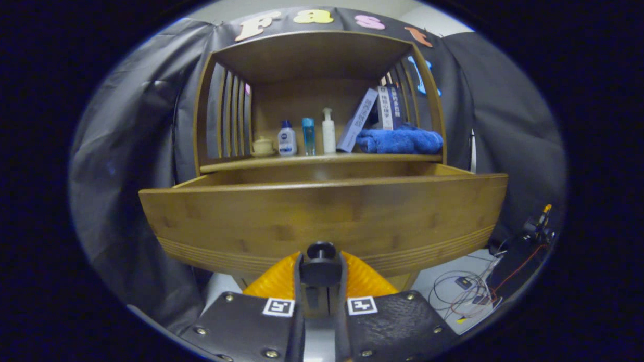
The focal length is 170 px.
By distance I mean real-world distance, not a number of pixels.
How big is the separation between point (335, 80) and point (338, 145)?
348 mm

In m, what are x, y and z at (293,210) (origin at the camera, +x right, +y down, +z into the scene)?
(-0.022, 0.026, 0.127)

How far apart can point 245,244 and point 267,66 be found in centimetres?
60.6

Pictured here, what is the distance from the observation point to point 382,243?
13.4cm

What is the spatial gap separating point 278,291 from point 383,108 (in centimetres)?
54.7

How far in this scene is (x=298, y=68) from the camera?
0.478 metres

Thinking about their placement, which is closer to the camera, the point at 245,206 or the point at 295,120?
the point at 245,206

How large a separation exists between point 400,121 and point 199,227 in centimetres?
55.5

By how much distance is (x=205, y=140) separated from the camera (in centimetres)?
31.9

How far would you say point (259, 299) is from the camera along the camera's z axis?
6.0 centimetres

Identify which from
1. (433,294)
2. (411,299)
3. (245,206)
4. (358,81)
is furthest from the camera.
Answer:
(358,81)

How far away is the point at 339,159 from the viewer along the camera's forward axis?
307mm

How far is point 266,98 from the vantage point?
604 mm

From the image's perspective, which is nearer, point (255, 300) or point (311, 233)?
point (255, 300)

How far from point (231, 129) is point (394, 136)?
1.549 ft

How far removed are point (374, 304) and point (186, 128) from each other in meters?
0.852

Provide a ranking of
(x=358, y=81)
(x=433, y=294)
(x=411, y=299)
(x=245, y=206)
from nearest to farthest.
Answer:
1. (x=411, y=299)
2. (x=245, y=206)
3. (x=433, y=294)
4. (x=358, y=81)

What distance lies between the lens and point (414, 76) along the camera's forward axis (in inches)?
23.04

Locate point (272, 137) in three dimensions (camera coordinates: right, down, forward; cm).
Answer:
(-19.5, -20.2, 63.9)

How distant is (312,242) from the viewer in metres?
0.133

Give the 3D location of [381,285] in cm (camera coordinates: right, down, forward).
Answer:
(3.7, 7.2, 8.0)

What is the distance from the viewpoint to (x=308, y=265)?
108 millimetres
